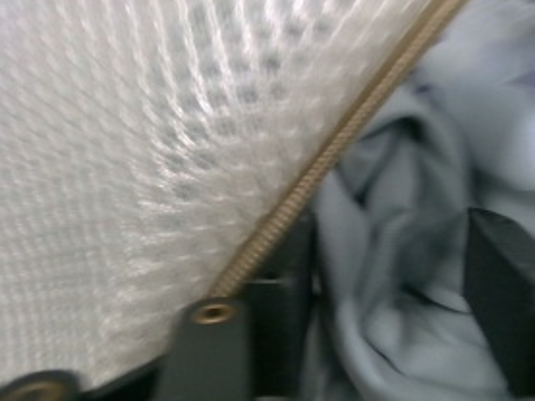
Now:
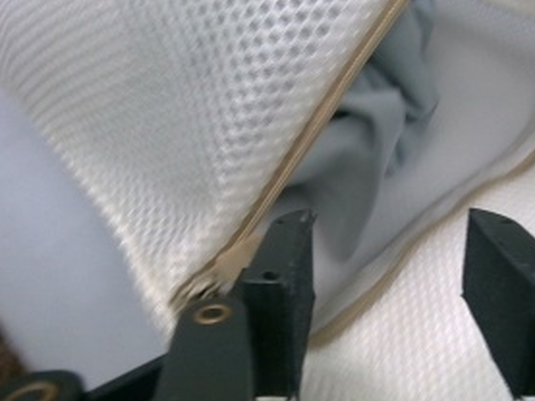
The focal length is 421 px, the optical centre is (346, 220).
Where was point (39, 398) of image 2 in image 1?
on the gripper
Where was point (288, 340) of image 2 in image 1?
on the gripper
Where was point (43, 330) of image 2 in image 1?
out of view
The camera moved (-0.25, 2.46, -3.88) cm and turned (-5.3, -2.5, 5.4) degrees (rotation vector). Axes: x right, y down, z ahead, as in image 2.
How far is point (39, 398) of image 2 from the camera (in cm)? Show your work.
Match in image 1: it moves with the camera, so can't triangulate
Depth ≈ 5.4 cm
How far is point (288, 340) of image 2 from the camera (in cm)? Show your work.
Match in image 1: it moves with the camera, so can't triangulate
Depth ≈ 7.5 cm
